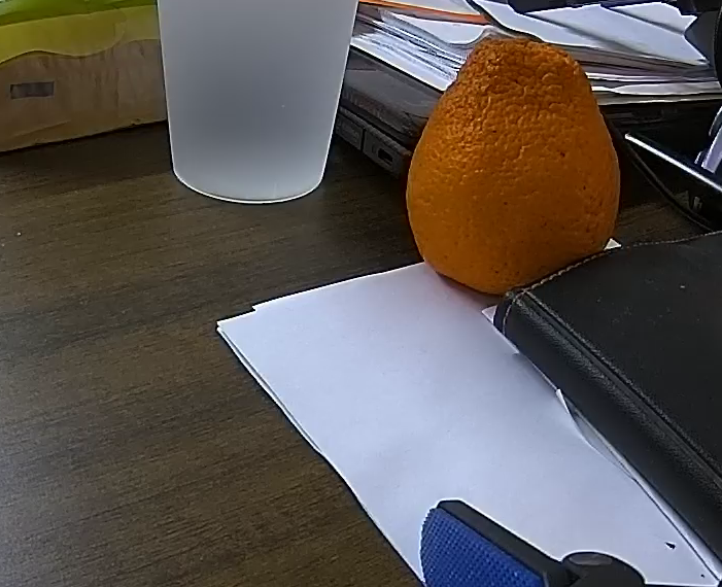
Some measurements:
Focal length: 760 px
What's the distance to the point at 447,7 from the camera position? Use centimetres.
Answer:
The distance from the camera to the point at 447,7 is 37.6 centimetres.
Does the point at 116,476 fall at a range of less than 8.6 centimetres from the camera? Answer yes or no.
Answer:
no
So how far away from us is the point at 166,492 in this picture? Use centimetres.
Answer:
Along the camera's viewing axis, the point at 166,492 is 16.1 centimetres out.
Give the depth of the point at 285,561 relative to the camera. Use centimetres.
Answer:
From the viewpoint of this photo, the point at 285,561 is 15.2 centimetres away.
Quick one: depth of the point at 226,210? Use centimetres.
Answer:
The depth of the point at 226,210 is 26.2 centimetres.
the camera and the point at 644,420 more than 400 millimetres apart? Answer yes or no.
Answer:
no
